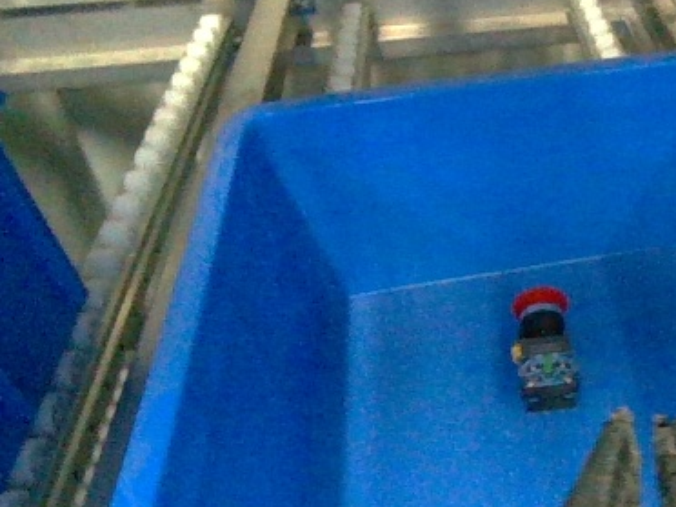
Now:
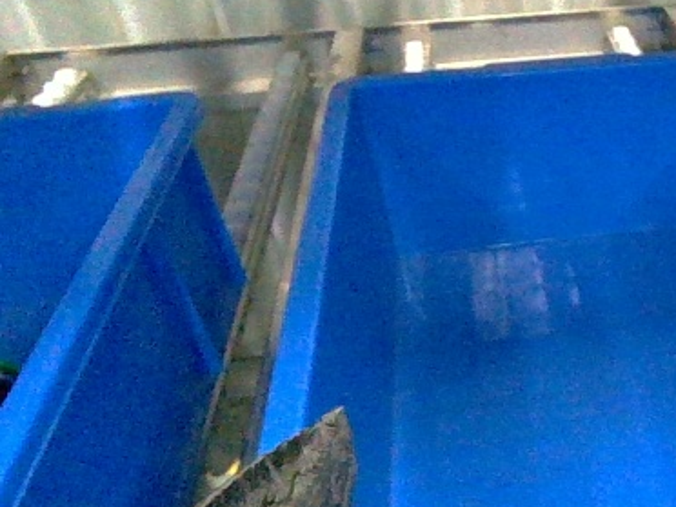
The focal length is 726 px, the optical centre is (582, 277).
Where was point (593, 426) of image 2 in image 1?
hidden
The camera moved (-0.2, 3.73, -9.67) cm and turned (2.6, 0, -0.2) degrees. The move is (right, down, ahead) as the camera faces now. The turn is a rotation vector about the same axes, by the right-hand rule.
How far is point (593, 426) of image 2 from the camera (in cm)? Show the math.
Same point in image 1: hidden, so can't triangulate
Estimated depth ≈ 52.3 cm
